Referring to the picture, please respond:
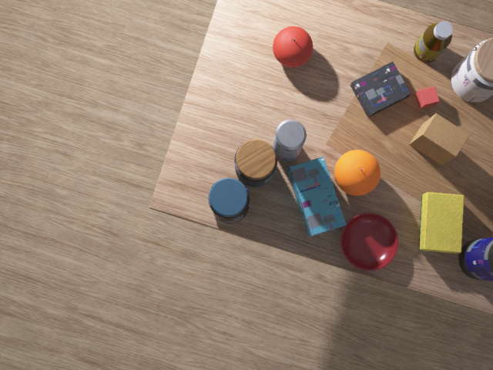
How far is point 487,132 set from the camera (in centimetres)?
125.1

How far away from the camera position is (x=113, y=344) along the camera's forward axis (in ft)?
6.645

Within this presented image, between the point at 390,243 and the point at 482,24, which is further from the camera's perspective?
the point at 482,24

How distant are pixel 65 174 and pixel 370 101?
118.9cm

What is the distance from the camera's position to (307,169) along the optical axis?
1.176 meters

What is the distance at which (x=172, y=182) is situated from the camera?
124.0 cm

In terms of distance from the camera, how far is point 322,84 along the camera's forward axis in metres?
1.263

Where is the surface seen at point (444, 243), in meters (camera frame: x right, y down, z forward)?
(0.361, 0.106, 1.187)

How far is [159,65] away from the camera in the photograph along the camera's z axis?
213.4 cm

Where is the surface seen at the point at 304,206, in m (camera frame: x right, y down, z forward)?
(0.104, 0.038, 1.168)

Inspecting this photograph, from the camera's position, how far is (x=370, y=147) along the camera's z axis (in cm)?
124.7

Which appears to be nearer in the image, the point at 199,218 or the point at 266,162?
the point at 266,162

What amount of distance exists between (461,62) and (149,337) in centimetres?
128.4

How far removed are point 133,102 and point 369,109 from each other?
42.51 inches

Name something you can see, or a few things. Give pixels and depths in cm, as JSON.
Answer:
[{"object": "bowl", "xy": [369, 241], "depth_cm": 122.2}, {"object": "jar", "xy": [255, 163], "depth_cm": 114.1}]

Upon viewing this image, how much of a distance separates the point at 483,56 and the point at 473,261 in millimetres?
356

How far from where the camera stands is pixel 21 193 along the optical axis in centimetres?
208.3

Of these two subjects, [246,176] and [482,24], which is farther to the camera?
[482,24]
